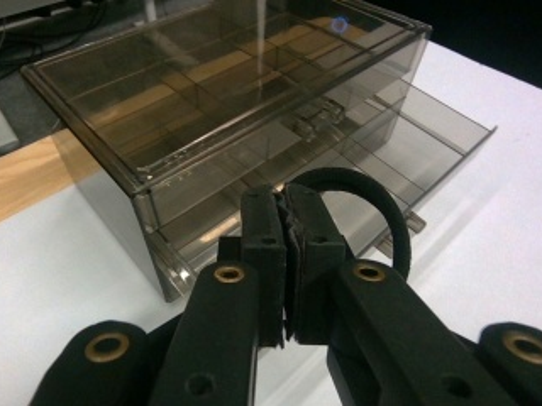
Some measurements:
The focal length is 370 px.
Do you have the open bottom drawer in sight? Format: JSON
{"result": true}
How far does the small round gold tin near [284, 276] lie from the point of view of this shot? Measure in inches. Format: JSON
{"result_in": null}
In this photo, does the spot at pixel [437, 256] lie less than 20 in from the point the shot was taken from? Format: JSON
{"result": true}
